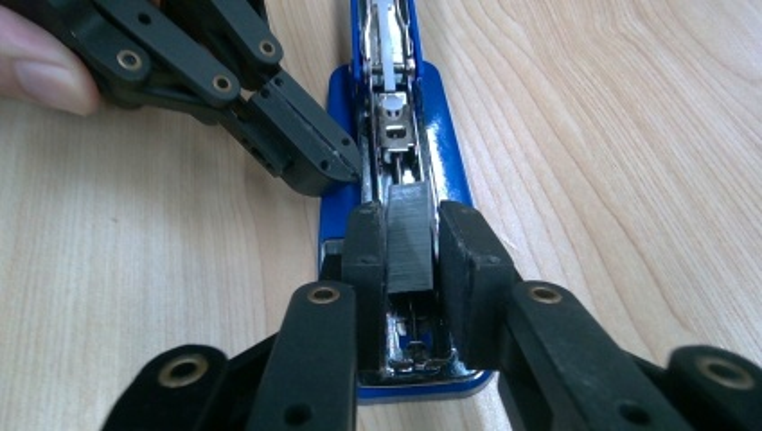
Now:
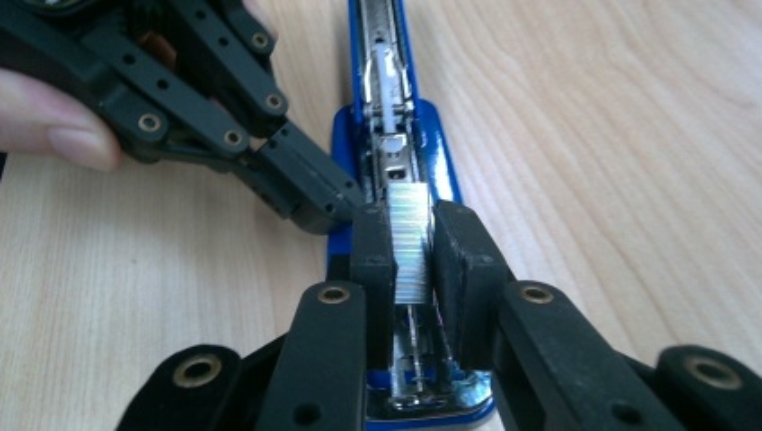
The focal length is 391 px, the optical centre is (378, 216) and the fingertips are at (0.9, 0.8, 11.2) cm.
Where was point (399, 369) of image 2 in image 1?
[395, 331]
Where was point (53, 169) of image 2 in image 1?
[27, 121]
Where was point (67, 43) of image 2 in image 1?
out of view
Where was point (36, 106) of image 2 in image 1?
[1, 36]
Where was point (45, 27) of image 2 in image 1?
out of view
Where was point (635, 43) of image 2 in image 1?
[645, 14]
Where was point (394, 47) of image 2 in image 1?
[396, 3]
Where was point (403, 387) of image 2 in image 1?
[398, 351]
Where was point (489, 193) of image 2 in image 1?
[490, 161]
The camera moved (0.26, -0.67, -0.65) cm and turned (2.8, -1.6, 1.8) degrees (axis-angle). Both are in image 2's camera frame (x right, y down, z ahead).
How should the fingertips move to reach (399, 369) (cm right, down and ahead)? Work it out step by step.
Same point in image 1: (395, 331)
Lens distortion: small
Without the rotation = (395, 331) rotated by (-2.8, 1.6, -1.8) degrees = (410, 352)
Disparity in y = 352 - 369 = -17 px
Pixels from centre = 352 - 216 = 136 px
Depth = (focal length * move down - pixels from centre * move ahead) / disparity = (391 * (-0.67) - 136 * (-0.65)) / (-17) = (-261.97 - (-88.4)) / (-17) = -173.57 / (-17) = 10.2 cm
Right of the camera = (x - centre x) * depth / focal length = (399 - 378) * 10.2 / 391 = 0.5 cm
Down from the camera = (y - centre y) * depth / focal length = (369 - 216) * 10.2 / 391 = 4.0 cm
Offset = (right, down, depth) - fingertips = (0.5, 4.0, 10.2) - (0.9, 0.8, 11.2) = (-0.4, 3.2, -1.0) cm
Between the fingers? no
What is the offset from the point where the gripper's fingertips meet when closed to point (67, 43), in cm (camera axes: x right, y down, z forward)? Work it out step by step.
Same point in image 1: out of view, so can't triangulate
Estimated depth ≈ 12.3 cm
Right of the camera = (x - centre x) * depth / focal length = (67 - 378) * 12.3 / 391 = -9.8 cm
Down from the camera = (y - centre y) * depth / focal length = (43 - 216) * 12.3 / 391 = -5.4 cm
Offset = (right, down, depth) - fingertips = (-9.8, -5.4, 12.3) - (0.9, 0.8, 11.2) = (-10.7, -6.2, 1.1) cm
Between the fingers? no
